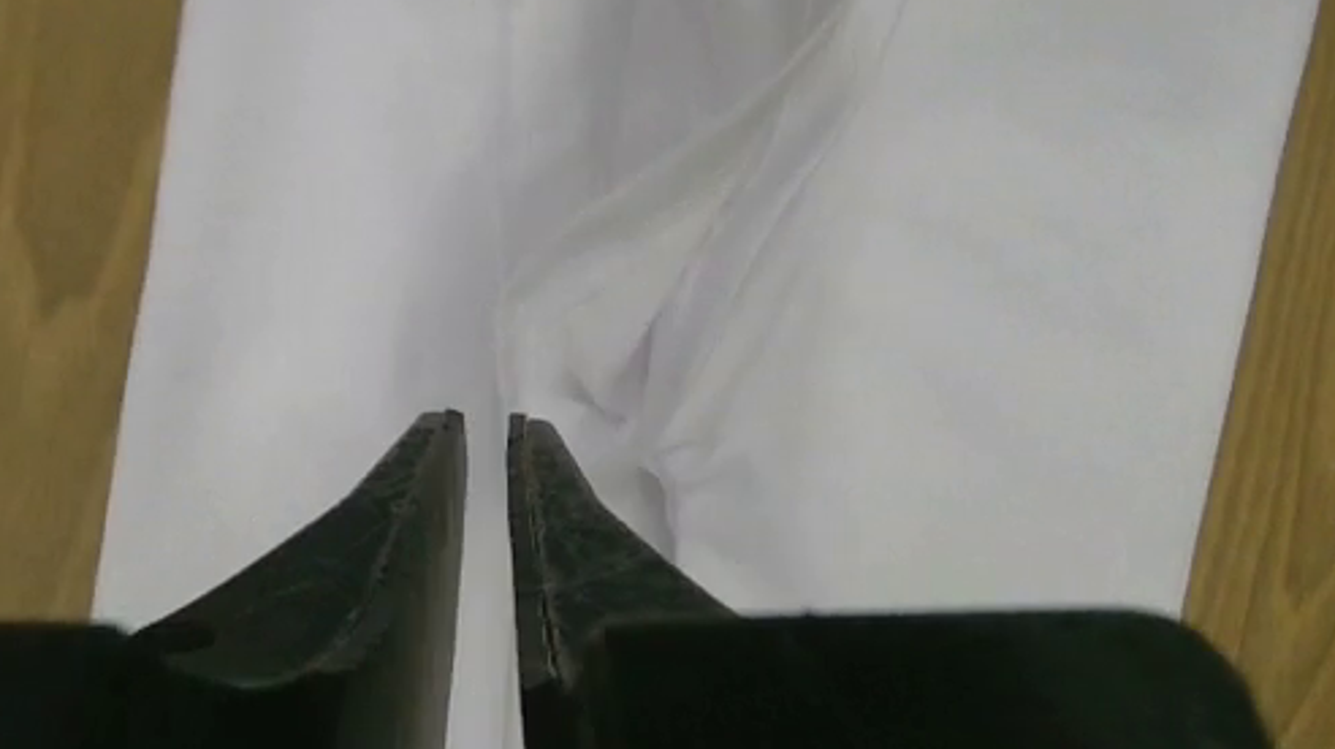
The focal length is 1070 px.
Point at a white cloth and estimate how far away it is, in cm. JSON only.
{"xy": [690, 88], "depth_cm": 22.5}
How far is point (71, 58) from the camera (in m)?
0.232
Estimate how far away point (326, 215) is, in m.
0.231
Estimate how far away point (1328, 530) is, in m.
0.227
